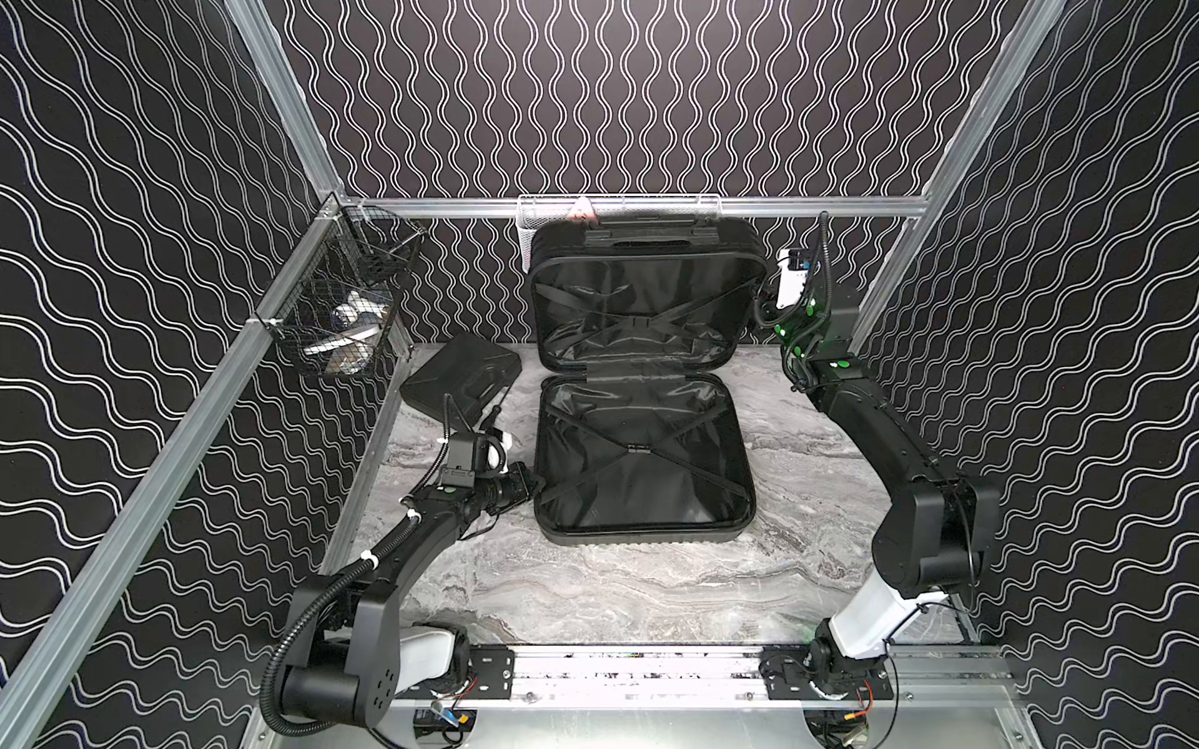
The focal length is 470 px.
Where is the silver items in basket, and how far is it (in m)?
(348, 350), 0.841 m
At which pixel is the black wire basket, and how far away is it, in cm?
(333, 311), 85.4 cm
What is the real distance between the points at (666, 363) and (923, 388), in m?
0.535
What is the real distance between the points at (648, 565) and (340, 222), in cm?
89.3
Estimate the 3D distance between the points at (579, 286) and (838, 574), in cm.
73.6
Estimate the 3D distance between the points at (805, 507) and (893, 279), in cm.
57.0
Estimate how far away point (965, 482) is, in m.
0.478
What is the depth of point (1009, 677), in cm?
76.4
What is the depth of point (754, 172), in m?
0.919
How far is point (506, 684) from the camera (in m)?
0.744
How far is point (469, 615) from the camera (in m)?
0.819
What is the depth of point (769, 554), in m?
0.887
